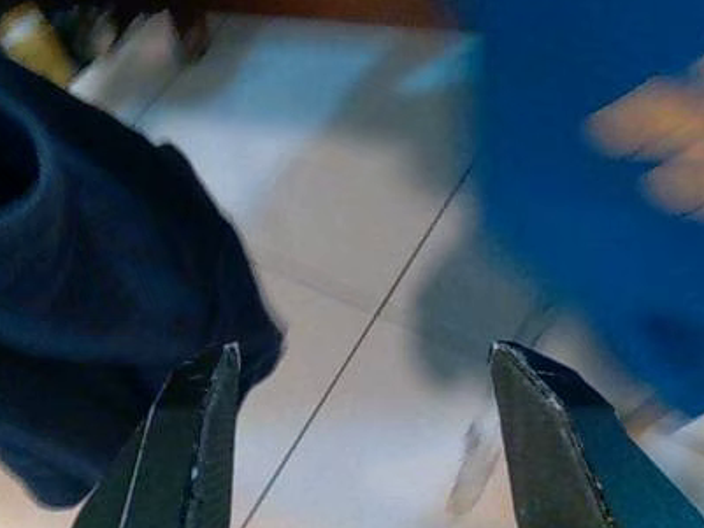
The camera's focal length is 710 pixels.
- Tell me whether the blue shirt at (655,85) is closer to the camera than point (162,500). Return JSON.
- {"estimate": false}
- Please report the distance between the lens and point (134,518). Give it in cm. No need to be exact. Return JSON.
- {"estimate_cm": 7}
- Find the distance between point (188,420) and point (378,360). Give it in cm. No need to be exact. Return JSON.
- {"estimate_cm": 79}
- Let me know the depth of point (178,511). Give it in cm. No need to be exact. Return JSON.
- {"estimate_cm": 7}
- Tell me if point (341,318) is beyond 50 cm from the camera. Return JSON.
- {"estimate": true}
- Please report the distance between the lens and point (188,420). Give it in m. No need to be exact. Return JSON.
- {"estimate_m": 0.09}
